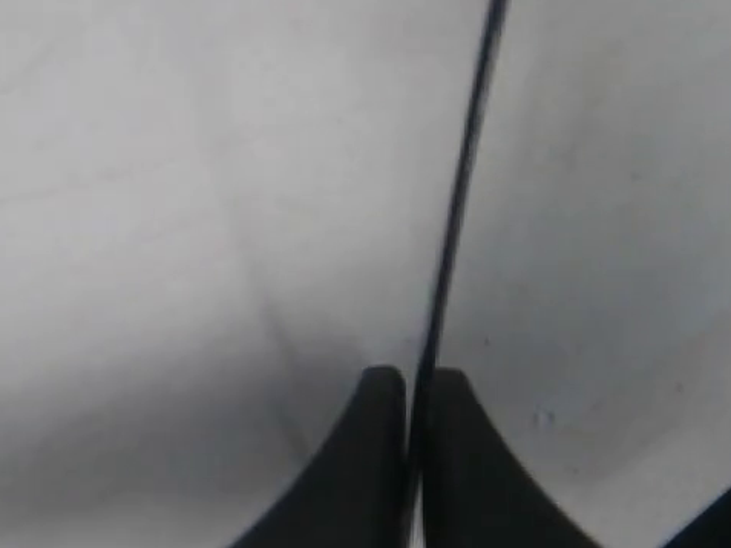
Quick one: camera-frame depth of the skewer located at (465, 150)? 13.6 cm
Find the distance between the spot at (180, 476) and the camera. 12.6 cm
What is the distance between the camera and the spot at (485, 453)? 9.0 cm
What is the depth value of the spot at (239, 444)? 13.0 cm
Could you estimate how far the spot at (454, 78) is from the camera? 13.3 cm
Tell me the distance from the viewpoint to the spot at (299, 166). 12.5 cm
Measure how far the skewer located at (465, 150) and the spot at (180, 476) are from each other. 7.4 cm
